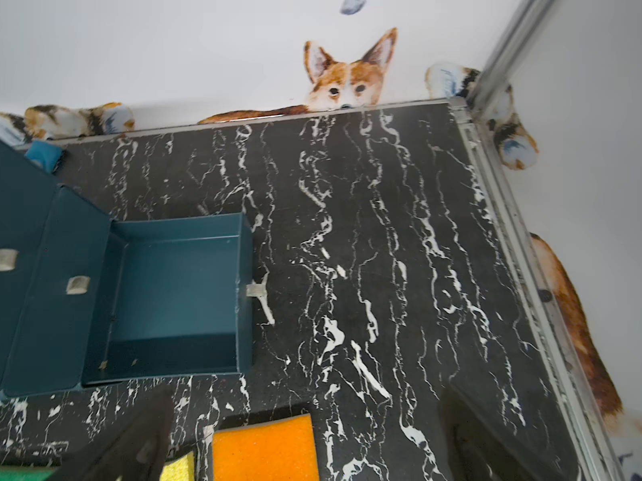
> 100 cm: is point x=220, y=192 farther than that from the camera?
No.
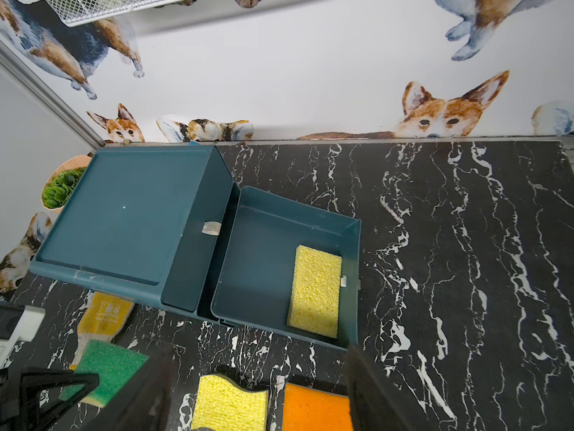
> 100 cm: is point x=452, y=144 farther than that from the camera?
No.
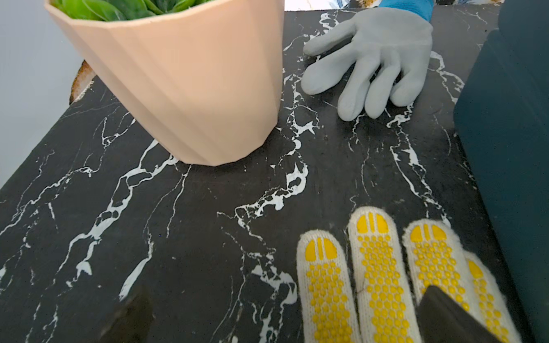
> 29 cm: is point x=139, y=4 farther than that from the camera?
No.
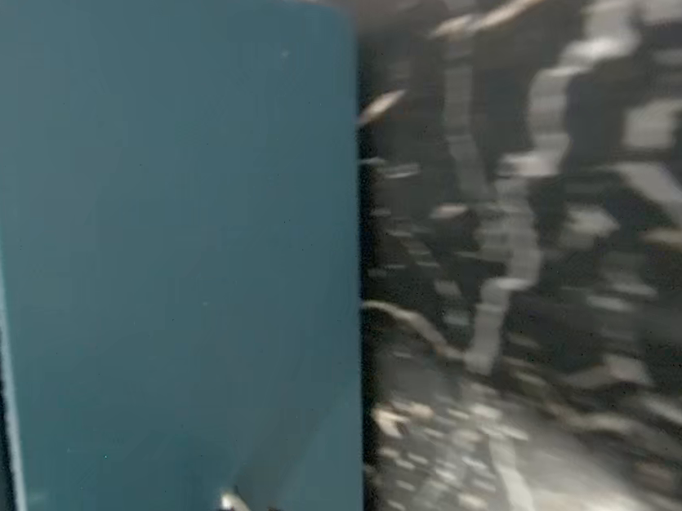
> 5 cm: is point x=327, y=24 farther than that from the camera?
Yes.
